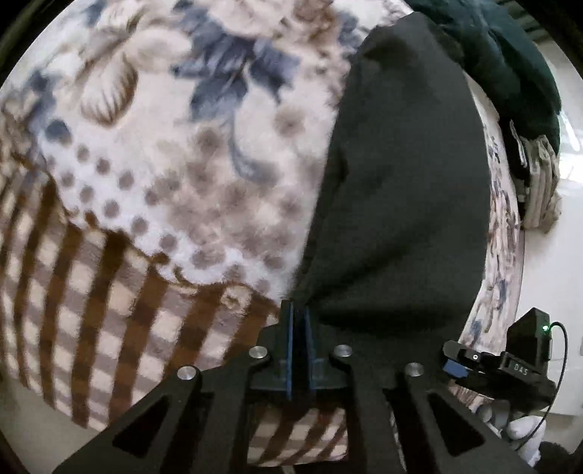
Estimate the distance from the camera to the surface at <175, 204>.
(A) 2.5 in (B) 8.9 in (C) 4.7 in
C

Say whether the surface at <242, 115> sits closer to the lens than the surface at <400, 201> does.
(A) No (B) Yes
B

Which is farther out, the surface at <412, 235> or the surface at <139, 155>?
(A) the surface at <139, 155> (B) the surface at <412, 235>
B

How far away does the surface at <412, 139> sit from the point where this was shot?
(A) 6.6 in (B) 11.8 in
A

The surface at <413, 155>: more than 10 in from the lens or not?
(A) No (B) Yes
A

